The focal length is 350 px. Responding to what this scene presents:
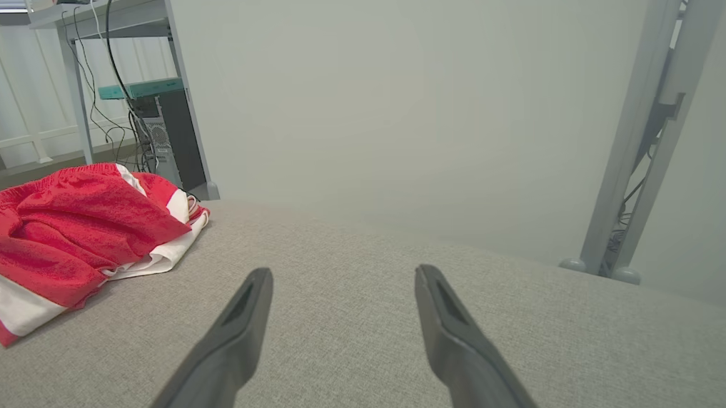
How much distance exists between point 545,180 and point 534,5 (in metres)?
0.249

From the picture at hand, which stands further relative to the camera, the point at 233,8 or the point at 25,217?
the point at 233,8

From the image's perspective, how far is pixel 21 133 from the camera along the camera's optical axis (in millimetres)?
1717

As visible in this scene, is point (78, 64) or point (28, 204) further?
point (78, 64)

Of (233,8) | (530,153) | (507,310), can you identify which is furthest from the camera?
(233,8)

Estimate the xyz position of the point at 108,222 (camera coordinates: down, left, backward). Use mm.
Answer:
(17, 241, -314)

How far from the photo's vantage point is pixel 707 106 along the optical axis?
0.450 meters

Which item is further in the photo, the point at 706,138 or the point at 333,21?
the point at 333,21

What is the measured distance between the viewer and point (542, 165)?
56.6cm

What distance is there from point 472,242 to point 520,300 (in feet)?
1.264

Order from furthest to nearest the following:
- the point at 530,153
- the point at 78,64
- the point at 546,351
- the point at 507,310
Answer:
1. the point at 78,64
2. the point at 530,153
3. the point at 507,310
4. the point at 546,351

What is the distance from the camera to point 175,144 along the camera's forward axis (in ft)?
4.248

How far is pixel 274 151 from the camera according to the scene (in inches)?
33.24

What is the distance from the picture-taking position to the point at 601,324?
267mm

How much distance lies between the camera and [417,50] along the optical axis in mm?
598

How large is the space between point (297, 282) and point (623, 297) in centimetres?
27.8

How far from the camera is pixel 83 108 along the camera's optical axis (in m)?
1.357

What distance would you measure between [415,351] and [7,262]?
12.65 inches

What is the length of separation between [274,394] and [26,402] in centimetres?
16.4

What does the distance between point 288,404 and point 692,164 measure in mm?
572

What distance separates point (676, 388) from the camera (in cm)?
20.8

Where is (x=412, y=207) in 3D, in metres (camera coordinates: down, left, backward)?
(0.009, -0.096, -0.708)

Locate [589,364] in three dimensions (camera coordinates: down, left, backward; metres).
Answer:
(0.101, -0.141, -0.225)
